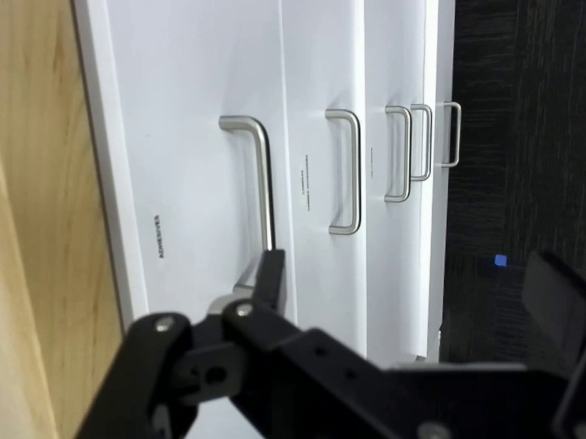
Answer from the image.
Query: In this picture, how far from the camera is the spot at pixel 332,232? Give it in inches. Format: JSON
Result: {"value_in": 15.7}
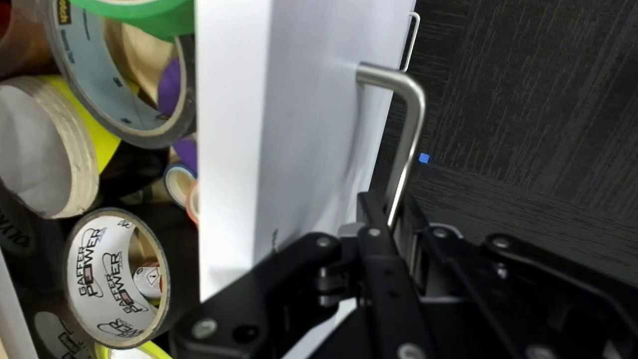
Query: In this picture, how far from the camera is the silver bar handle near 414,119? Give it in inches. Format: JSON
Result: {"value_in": 5.3}
